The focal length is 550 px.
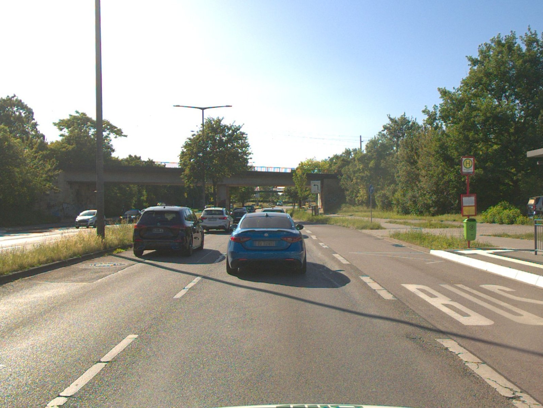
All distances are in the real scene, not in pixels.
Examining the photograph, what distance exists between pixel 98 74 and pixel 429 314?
14580mm

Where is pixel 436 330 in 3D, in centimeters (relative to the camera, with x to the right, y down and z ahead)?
(214, 156, 704)

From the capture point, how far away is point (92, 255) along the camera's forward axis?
55.2 ft

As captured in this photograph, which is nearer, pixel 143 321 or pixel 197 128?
pixel 143 321

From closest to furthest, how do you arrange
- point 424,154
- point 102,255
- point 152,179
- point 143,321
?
point 143,321 < point 102,255 < point 424,154 < point 152,179

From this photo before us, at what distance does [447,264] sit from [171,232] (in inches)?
317

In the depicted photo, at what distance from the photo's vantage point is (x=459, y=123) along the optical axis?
41.7 m

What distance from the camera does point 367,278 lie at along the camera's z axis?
12220 millimetres

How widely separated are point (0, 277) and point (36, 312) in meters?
3.51

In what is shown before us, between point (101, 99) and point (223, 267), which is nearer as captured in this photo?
point (223, 267)

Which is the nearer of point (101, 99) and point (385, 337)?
point (385, 337)

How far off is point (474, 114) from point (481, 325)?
33784 mm

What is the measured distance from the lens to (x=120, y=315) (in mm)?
8106

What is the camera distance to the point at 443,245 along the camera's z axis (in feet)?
64.6

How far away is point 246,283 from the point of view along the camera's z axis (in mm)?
11678

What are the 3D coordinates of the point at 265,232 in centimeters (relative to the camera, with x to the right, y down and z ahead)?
(-13, 59, 1191)

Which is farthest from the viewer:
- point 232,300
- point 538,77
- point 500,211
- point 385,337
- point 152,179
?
point 152,179

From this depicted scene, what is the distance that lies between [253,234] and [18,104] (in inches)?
2805

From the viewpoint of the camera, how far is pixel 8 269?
1208cm

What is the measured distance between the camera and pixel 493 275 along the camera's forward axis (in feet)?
42.8

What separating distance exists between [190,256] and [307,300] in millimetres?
8836

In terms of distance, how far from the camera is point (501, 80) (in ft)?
128

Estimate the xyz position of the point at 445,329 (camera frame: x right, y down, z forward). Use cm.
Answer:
(225, 154, 703)
